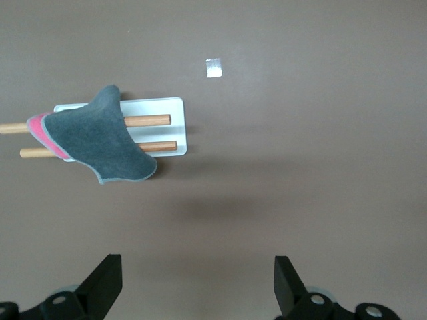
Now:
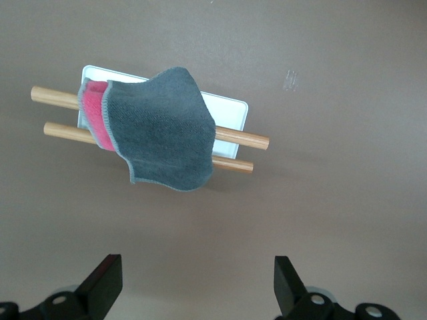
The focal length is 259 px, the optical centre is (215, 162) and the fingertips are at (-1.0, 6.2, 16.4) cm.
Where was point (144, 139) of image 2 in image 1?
[79, 140]
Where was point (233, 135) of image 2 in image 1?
[139, 119]
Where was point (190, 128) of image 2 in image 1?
[102, 123]
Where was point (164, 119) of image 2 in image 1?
[83, 121]
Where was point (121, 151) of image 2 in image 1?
[71, 155]
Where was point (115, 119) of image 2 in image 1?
[51, 131]
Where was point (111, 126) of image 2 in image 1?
[52, 137]
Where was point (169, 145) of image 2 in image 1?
[97, 141]
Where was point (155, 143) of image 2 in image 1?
[87, 142]
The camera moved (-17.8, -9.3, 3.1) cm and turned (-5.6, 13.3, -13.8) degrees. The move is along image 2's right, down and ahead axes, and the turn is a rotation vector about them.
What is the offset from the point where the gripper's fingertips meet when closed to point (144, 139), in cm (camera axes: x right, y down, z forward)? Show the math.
In image 1: (79, 140)
Lens distortion: small
Without the rotation = (79, 140) rotated by (5.6, -13.3, 13.8) degrees = (1, 62)
Shift in x = 1 - 144 = -143 px
Pixels from centre = 1 - 215 = -214 px
Depth = (focal length × move right - pixels from centre × move ahead) / shift = (259 × (-17.8) - (-214) × 3.1) / (-143) = (-4610.2 - (-663.4)) / (-143) = -3946.8 / (-143) = 27.6 cm
Right of the camera ≈ -7.6 cm
Down from the camera ≈ -2.6 cm
From the fingertips = (right, down, depth) - fingertips = (-7.6, -2.6, 27.6) - (-1.0, 6.2, 16.4) = (-6.6, -8.8, 11.2) cm
Between the fingers? no
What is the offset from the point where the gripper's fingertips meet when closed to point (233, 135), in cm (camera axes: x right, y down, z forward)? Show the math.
In image 1: (139, 119)
Lens distortion: small
Without the rotation = (139, 119) rotated by (5.6, -13.3, 13.8) degrees = (83, 60)
Shift in x = 83 - 233 = -150 px
Pixels from centre = 83 - 215 = -132 px
Depth = (focal length × move right - pixels from centre × move ahead) / shift = (259 × (-17.8) - (-132) × 3.1) / (-150) = (-4610.2 - (-409.2)) / (-150) = -4201 / (-150) = 28.0 cm
Right of the camera = (x - centre x) × depth / focal length = (233 - 215) × 28.0 / 259 = 1.9 cm
Down from the camera = (y - centre y) × depth / focal length = (135 - 162) × 28.0 / 259 = -2.9 cm
From the fingertips = (right, down, depth) - fingertips = (1.9, -2.9, 28.0) - (-1.0, 6.2, 16.4) = (2.9, -9.1, 11.6) cm
Between the fingers? no
